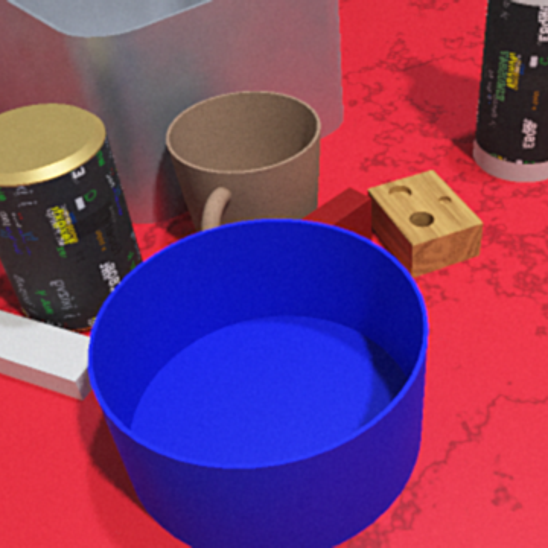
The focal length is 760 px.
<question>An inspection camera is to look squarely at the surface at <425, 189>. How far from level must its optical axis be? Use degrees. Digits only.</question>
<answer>90</answer>
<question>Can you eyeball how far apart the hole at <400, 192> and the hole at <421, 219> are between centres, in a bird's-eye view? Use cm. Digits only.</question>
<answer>3</answer>
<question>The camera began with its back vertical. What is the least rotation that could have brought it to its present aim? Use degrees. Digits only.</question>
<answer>42</answer>
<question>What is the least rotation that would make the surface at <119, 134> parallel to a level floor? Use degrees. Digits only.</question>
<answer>90</answer>
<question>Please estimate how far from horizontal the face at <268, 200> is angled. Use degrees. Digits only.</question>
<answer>85</answer>
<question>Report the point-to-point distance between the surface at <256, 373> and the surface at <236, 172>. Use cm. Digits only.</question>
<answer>11</answer>
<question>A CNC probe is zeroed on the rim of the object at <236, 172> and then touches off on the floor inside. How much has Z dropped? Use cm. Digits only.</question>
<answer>7</answer>
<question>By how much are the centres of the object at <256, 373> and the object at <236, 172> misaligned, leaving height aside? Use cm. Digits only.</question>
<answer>16</answer>
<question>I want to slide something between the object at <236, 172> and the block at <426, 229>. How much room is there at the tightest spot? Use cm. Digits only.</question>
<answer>3</answer>
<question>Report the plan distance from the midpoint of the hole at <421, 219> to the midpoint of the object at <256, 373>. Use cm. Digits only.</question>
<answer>15</answer>
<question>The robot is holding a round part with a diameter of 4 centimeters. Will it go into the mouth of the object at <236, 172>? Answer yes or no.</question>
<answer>yes</answer>
